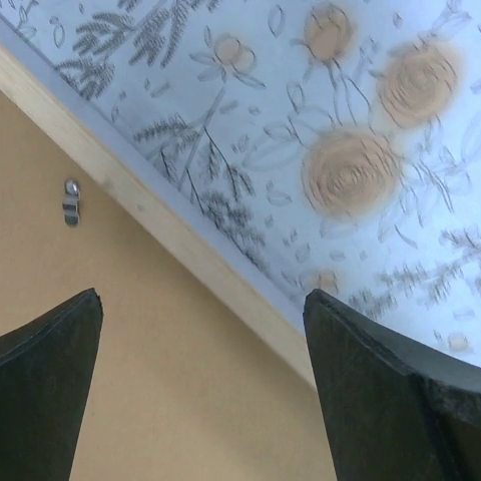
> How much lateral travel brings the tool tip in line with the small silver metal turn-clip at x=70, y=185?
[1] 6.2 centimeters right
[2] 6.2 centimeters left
2
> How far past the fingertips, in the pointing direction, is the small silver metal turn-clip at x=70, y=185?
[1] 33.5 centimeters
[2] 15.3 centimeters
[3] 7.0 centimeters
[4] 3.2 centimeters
3
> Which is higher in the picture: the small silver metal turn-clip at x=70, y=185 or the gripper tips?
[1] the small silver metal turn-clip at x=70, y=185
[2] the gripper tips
1
